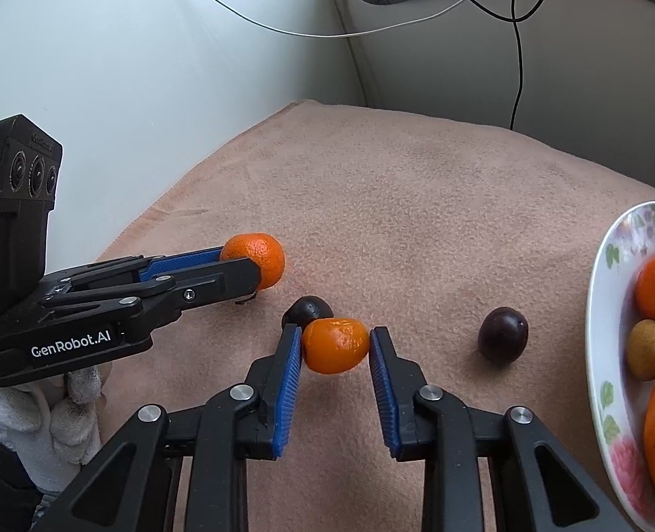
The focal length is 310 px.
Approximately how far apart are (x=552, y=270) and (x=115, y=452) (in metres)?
0.20

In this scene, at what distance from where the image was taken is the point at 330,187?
233mm

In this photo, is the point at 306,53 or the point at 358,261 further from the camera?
the point at 306,53

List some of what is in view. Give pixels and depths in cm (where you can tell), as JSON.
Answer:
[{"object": "flowered plate", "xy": [601, 292]}, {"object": "smaller mandarin", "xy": [336, 348], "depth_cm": 11.3}]

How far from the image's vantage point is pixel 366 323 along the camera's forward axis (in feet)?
0.51

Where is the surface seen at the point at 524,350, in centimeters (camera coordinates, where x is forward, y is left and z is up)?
(11.6, -9.1, -4.0)

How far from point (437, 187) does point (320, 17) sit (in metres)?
0.36

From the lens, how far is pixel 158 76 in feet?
0.80

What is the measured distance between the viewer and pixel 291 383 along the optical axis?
92 mm

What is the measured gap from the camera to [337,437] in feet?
0.39

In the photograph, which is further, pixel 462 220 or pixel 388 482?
pixel 462 220

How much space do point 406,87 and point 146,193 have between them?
38.9 centimetres

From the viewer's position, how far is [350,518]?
9.3cm

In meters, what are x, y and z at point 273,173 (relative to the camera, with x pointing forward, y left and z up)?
(0.274, 0.051, 0.086)

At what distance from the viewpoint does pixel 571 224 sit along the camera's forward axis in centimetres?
14.3

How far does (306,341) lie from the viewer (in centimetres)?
11.8

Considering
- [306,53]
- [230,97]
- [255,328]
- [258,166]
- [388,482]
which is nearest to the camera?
[388,482]

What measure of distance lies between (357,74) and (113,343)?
51.5 cm
